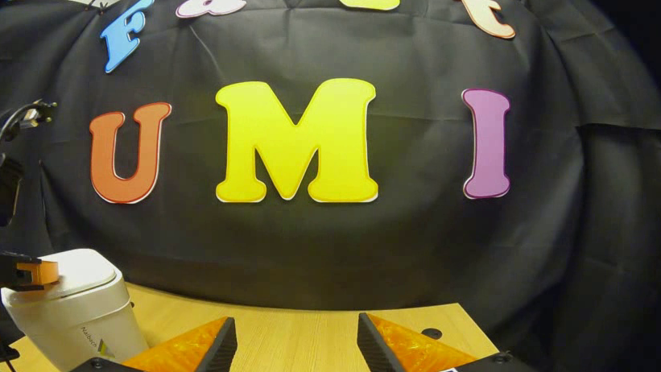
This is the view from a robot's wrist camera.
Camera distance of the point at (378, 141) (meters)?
0.561 meters
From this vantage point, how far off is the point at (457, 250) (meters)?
0.590 meters
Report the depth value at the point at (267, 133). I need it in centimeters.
55.4 centimeters
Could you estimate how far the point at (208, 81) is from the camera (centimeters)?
56.4 centimeters
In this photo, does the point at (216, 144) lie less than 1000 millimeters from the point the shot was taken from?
yes
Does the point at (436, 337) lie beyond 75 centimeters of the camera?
no
